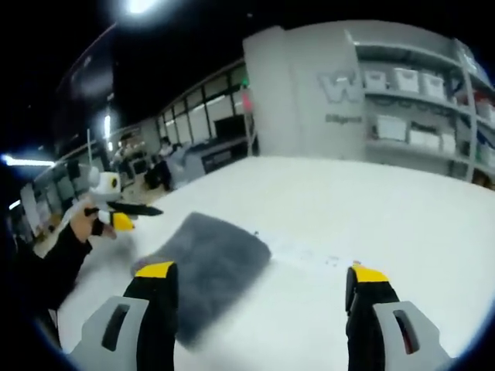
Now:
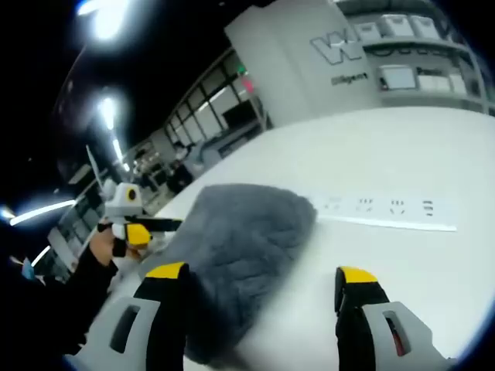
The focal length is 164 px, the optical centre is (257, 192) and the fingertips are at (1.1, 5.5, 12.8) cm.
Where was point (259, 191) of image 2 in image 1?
[235, 230]
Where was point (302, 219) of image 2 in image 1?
[261, 259]
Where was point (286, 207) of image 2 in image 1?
[252, 248]
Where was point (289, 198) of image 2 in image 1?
[255, 242]
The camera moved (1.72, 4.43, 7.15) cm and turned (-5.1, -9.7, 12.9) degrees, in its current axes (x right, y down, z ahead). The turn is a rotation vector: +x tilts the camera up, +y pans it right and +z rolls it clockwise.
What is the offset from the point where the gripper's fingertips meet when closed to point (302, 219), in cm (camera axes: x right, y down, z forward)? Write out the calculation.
In image 1: (261, 259)
Lens distortion: too large to triangulate
Estimated depth ~ 17.5 cm
Right of the camera ~ 5.0 cm
Down from the camera ~ 3.0 cm
From the fingertips = (right, down, depth) - fingertips = (5.0, 3.0, 17.5) - (1.1, 5.5, 12.8) = (3.9, -2.5, 4.7) cm
Between the fingers? no
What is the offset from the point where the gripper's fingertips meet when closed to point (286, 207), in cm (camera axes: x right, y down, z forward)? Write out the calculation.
In image 1: (252, 248)
Lens distortion: too large to triangulate
Estimated depth ~ 18.0 cm
Right of the camera = (x - centre x) * depth / focal length = (286 - 257) * 18.0 / 164 = 3.2 cm
Down from the camera = (y - centre y) * depth / focal length = (207 - 192) * 18.0 / 164 = 1.6 cm
From the fingertips = (right, down, depth) - fingertips = (3.2, 1.6, 18.0) - (1.1, 5.5, 12.8) = (2.1, -3.9, 5.2) cm
Between the fingers? no
